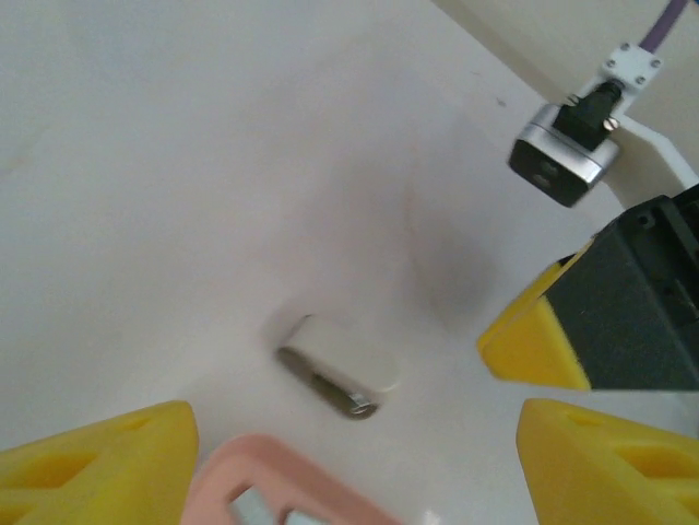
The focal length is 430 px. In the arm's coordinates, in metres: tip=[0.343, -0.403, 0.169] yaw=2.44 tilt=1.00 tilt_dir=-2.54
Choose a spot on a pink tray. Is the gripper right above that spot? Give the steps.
Pink tray: pixel (258, 462)
Going straight down, the gripper lands at: (249, 464)
Offset right in the picture ≈ 0.004 m
Offset up in the picture ≈ 0.001 m
Picture right, in the arm's axes = (cos(yaw), sin(yaw)) = (cos(2.44), sin(2.44)) = (-0.764, 0.645)
Picture up, in the arm's axes = (-sin(yaw), cos(yaw)) = (-0.645, -0.764)
Move = offset right × picture right + offset up × picture up = 0.004 × (-0.764, 0.645) + 0.001 × (-0.645, -0.764) = (-0.004, 0.002) m
Target = tip + move = (0.343, -0.403) + (-0.004, 0.002) = (0.339, -0.401) m
Length of the move = √((-0.004)² + 0.002²) = 0.004 m
Lined up (within 0.02 m)? 0.004 < 0.02, so yes
